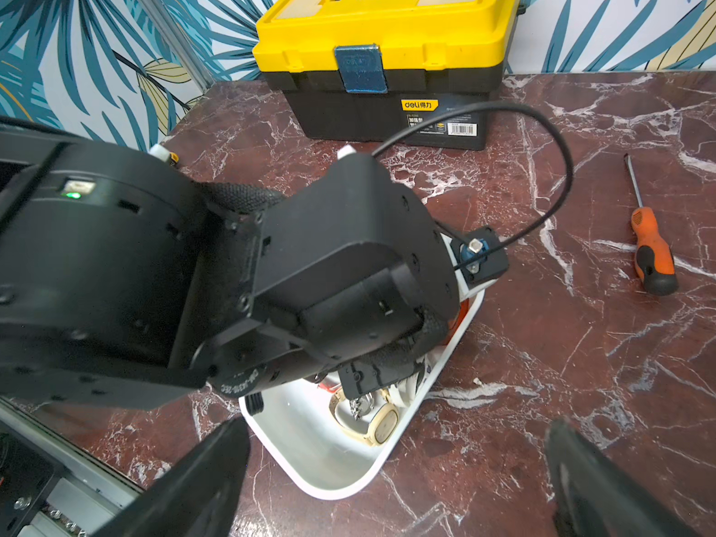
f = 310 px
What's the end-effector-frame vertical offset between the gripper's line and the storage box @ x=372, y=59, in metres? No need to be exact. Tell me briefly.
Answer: Around 0.13 meters up, I think.
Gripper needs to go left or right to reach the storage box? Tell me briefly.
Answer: I'd say left.
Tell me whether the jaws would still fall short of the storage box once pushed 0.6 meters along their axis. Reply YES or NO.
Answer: NO
